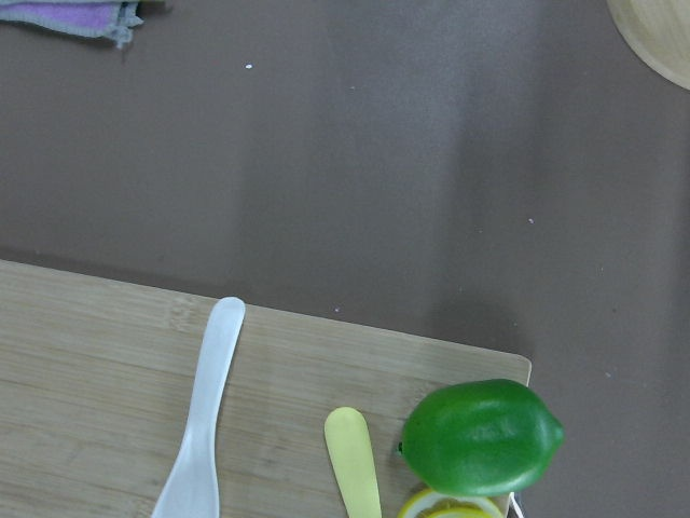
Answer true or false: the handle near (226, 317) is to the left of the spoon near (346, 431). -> True.
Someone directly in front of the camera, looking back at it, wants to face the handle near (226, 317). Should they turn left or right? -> Right.
